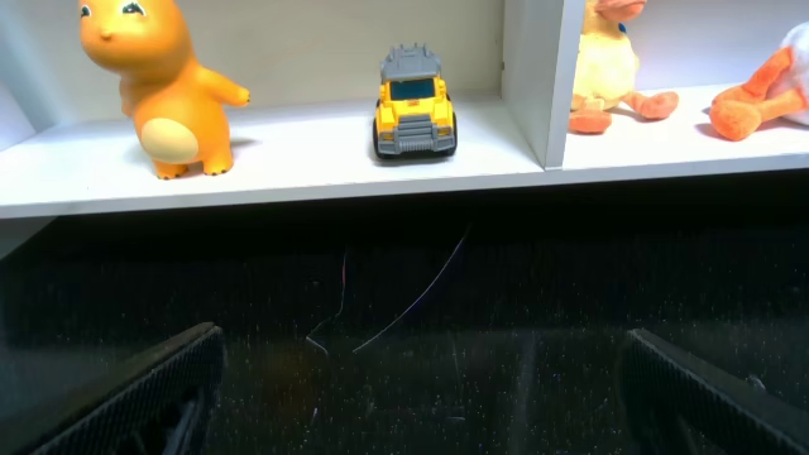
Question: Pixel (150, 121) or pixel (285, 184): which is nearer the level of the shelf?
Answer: pixel (285, 184)

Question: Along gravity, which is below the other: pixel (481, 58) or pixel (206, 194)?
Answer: pixel (206, 194)

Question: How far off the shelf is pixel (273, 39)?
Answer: ~6.9 centimeters

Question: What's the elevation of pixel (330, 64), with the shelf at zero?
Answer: ~3.8 centimeters

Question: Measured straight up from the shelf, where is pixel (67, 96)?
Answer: ~3.3 centimeters

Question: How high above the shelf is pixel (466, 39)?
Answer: ~5.0 centimeters

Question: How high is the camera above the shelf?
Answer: ~13.7 centimeters

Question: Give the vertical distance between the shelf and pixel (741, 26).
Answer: ~4.5 centimeters

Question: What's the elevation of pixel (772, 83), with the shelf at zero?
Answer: ~3.2 centimeters

